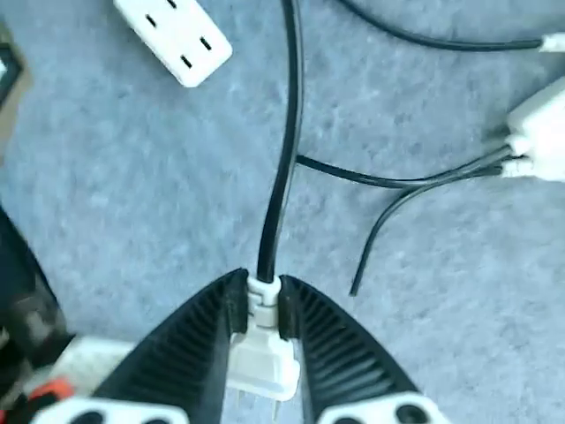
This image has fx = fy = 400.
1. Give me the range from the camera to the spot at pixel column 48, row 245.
22.2cm
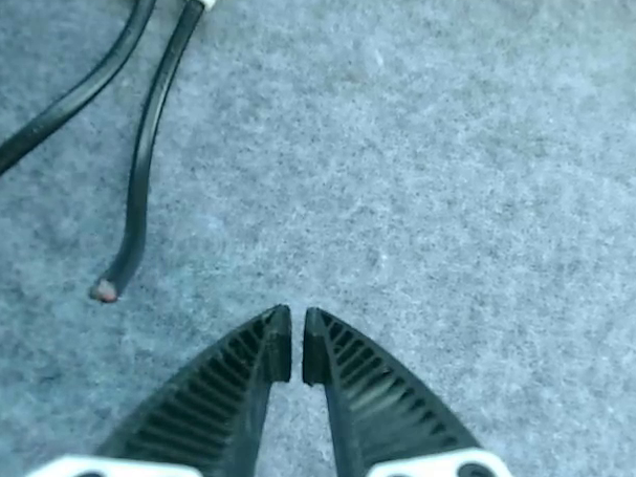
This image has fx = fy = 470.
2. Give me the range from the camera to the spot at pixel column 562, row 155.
16.8cm
